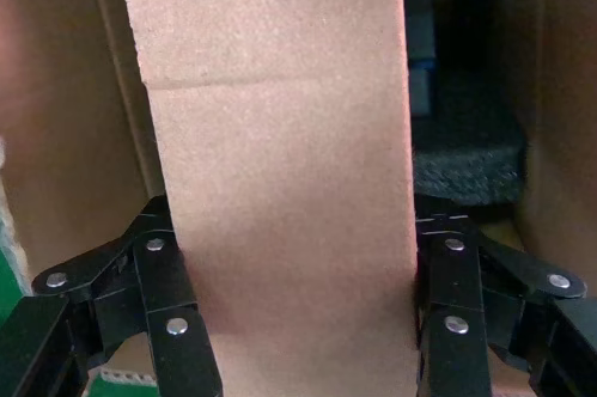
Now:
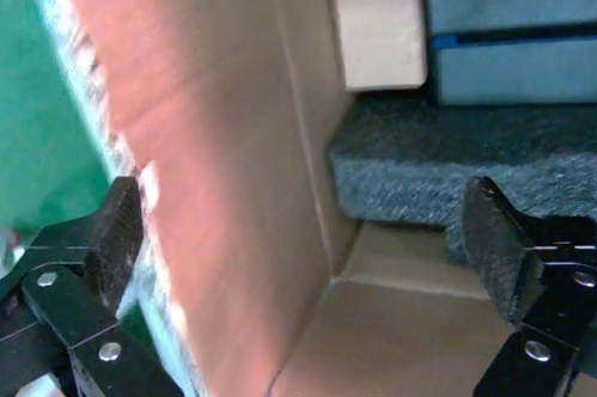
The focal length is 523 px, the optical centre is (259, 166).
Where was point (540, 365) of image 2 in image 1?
on the gripper
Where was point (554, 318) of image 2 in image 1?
on the gripper
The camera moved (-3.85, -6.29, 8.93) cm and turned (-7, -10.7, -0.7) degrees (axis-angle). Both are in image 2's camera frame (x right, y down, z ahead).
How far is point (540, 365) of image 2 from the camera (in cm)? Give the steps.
Match in image 1: it moves with the camera, so can't triangulate
Depth ≈ 8.2 cm
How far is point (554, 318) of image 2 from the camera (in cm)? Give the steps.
Match in image 1: it moves with the camera, so can't triangulate
Depth ≈ 9.4 cm
